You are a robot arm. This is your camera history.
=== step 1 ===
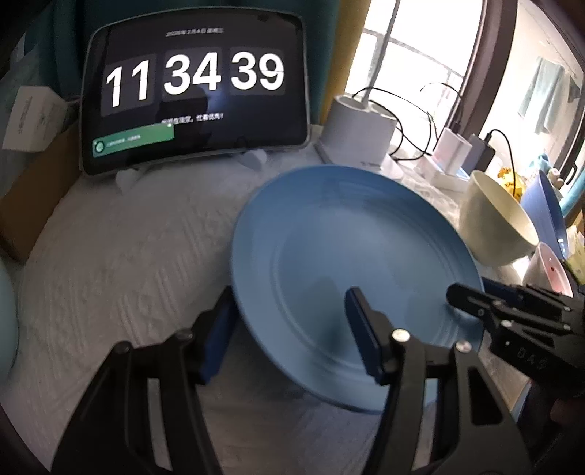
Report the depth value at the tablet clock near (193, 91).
about 16.6 cm
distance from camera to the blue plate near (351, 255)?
about 15.7 cm
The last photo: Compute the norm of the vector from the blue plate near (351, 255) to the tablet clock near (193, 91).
about 20.3 cm
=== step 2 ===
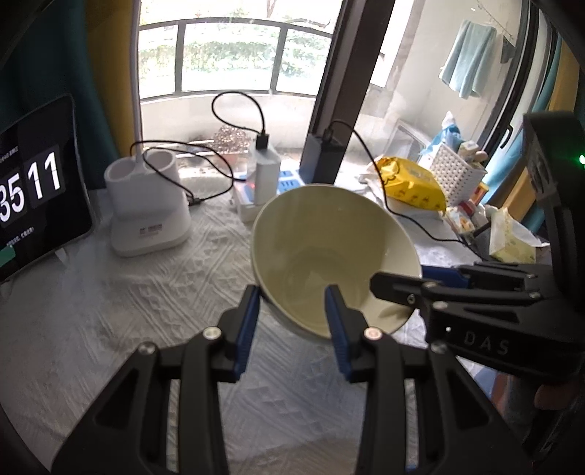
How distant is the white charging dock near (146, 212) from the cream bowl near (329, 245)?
about 19.6 cm
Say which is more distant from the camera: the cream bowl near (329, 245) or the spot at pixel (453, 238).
the spot at pixel (453, 238)
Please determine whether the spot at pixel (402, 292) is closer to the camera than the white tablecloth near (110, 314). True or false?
true
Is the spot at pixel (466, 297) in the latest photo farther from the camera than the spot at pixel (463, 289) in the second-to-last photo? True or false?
false
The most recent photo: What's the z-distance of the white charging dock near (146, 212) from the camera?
about 21.1 cm
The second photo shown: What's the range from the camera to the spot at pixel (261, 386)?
about 15.1 cm
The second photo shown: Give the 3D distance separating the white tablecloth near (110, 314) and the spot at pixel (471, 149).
about 56.7 cm
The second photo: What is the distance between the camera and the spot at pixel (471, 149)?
about 28.6 cm
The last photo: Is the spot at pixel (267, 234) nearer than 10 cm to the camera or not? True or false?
false
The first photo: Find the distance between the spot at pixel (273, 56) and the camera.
about 17.9 cm
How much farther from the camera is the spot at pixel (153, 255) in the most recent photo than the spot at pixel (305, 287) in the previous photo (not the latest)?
7.2 cm
